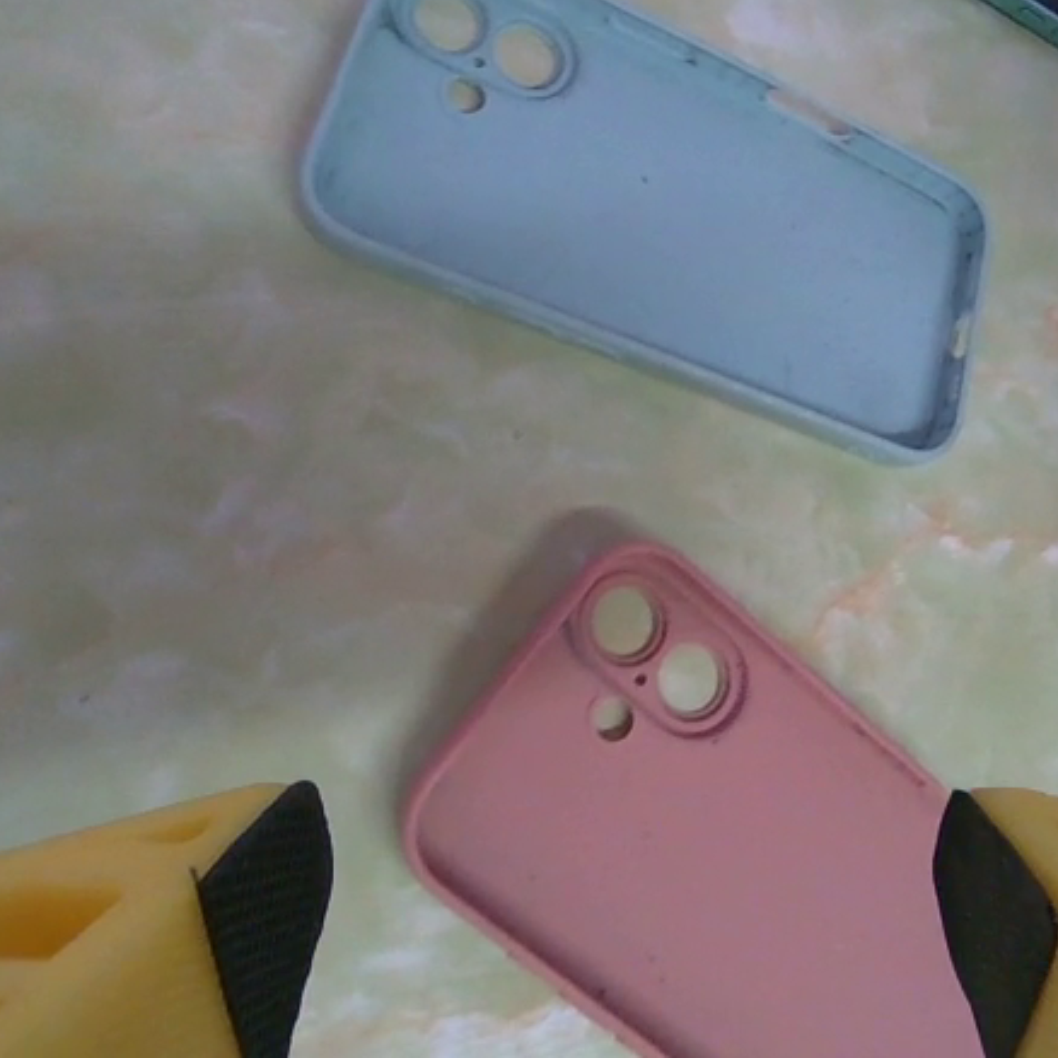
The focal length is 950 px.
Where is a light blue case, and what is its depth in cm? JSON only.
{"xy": [648, 189], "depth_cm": 20.7}
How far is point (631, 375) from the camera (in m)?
0.200
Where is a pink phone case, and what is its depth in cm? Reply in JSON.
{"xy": [696, 841], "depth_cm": 18.4}
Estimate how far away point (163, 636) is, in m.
0.161
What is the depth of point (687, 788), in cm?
18.5
